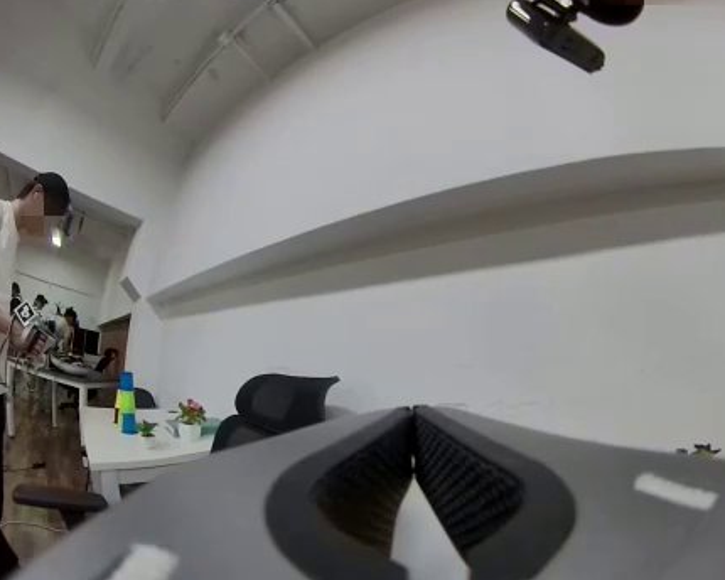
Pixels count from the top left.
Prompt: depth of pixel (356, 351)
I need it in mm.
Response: 758

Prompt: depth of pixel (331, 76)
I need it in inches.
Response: 40.9

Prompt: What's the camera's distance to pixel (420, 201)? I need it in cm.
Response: 59.2

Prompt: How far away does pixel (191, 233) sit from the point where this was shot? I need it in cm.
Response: 139.5

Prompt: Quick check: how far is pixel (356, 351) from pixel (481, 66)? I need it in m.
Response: 0.980

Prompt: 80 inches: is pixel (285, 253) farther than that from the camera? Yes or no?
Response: No

